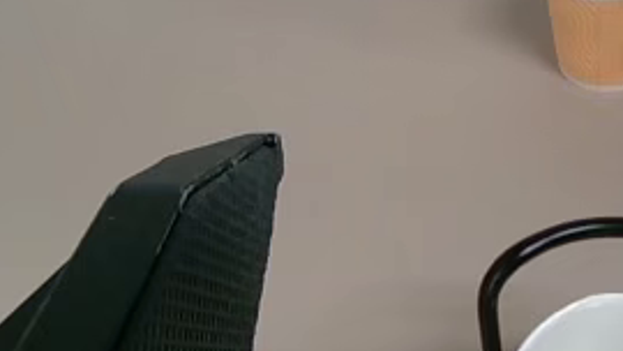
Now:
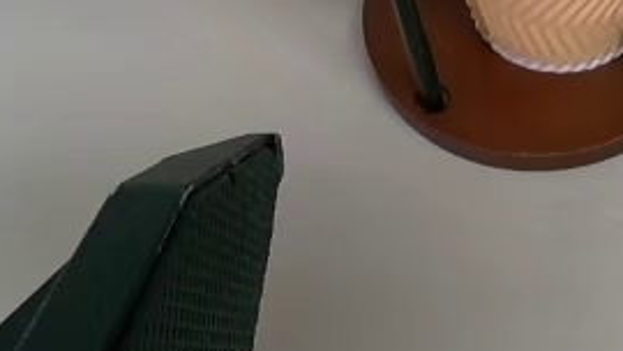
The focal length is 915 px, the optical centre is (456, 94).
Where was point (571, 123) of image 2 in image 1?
out of view
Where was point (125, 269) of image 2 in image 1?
on the gripper
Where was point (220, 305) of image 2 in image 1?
on the gripper
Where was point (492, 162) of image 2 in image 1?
out of view
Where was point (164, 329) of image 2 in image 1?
on the gripper
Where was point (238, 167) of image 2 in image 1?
on the gripper
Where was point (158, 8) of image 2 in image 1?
out of view
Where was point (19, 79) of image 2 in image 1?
out of view
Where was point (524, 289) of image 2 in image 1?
out of view
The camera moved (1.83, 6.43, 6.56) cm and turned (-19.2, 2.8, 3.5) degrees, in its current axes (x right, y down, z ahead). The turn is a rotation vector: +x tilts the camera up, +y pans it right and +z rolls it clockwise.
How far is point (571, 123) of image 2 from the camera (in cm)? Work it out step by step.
Same point in image 1: out of view, so can't triangulate
Estimated depth ~ 25.5 cm
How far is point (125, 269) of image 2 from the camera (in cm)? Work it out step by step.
Same point in image 1: it moves with the camera, so can't triangulate
Estimated depth ~ 6.9 cm
